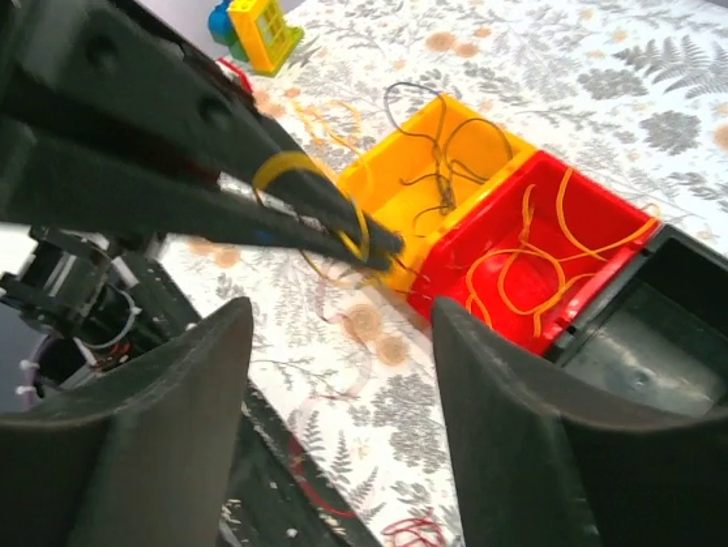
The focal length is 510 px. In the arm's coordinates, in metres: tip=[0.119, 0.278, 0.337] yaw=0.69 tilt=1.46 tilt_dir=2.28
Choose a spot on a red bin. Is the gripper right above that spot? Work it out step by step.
Red bin: at (542, 251)
Going straight down, the gripper lands at: (433, 484)
Offset right in the picture ≈ 0.122 m
Offset up in the picture ≈ 0.198 m
Picture right, in the arm's axes = (cos(yaw), sin(yaw)) = (cos(0.69), sin(0.69)) = (0.771, 0.637)
Picture up, in the arm's axes = (-sin(yaw), cos(yaw)) = (-0.637, 0.771)
Move = offset right × picture right + offset up × picture up = 0.122 × (0.771, 0.637) + 0.198 × (-0.637, 0.771) = (-0.032, 0.230) m
Goal = tip + move = (0.119, 0.278) + (-0.032, 0.230) = (0.087, 0.508) m
Distance to move = √((-0.032)² + 0.230²) = 0.232 m
Lined up (within 0.02 m)? 0.232 ≥ 0.02, so no
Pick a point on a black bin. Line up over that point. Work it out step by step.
Black bin: at (672, 329)
Going straight down, the gripper lands at: (433, 484)
Offset right in the picture ≈ 0.213 m
Offset up in the picture ≈ 0.113 m
Picture right, in the arm's axes = (cos(yaw), sin(yaw)) = (cos(0.69), sin(0.69)) = (0.771, 0.637)
Picture up, in the arm's axes = (-sin(yaw), cos(yaw)) = (-0.637, 0.771)
Move = offset right × picture right + offset up × picture up = 0.213 × (0.771, 0.637) + 0.113 × (-0.637, 0.771) = (0.092, 0.223) m
Goal = tip + move = (0.119, 0.278) + (0.092, 0.223) = (0.211, 0.501) m
Distance to move = √(0.092² + 0.223²) = 0.241 m
Lined up already (within 0.02 m)? 0.241 ≥ 0.02, so no
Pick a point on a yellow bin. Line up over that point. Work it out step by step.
Yellow bin: at (444, 166)
Going straight down, the gripper lands at: (433, 484)
Offset right in the picture ≈ 0.041 m
Offset up in the picture ≈ 0.309 m
Picture right, in the arm's axes = (cos(yaw), sin(yaw)) = (cos(0.69), sin(0.69)) = (0.771, 0.637)
Picture up, in the arm's axes = (-sin(yaw), cos(yaw)) = (-0.637, 0.771)
Move = offset right × picture right + offset up × picture up = 0.041 × (0.771, 0.637) + 0.309 × (-0.637, 0.771) = (-0.165, 0.264) m
Goal = tip + move = (0.119, 0.278) + (-0.165, 0.264) = (-0.046, 0.542) m
Distance to move = √((-0.165)² + 0.264²) = 0.311 m
Lined up already (within 0.02 m)? 0.311 ≥ 0.02, so no
